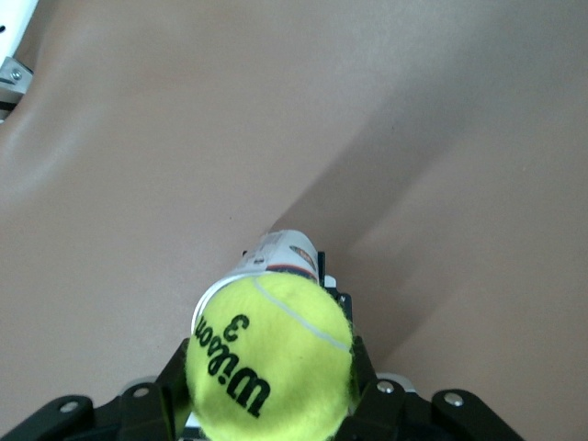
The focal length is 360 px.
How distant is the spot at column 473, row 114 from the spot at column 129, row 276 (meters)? ~0.425 m
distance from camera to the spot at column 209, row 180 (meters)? ~0.397 m
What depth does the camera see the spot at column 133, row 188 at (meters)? ~0.404 m
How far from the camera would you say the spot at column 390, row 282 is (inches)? ~15.8 in
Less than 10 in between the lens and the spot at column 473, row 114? nope
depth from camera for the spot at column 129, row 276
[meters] ~0.424 m
